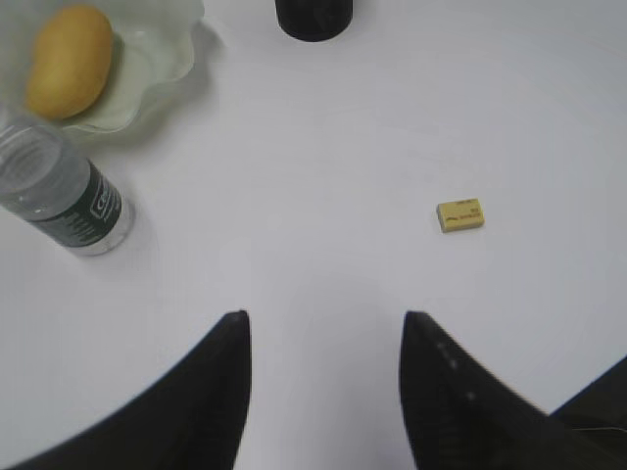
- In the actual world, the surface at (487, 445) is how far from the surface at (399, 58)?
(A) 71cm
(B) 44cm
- B
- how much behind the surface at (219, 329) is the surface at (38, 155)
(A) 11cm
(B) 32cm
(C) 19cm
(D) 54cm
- C
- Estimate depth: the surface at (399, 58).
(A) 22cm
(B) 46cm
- B
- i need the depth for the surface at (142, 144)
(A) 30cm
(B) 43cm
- B
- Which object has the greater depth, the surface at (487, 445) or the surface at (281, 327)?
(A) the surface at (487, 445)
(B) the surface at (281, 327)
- B
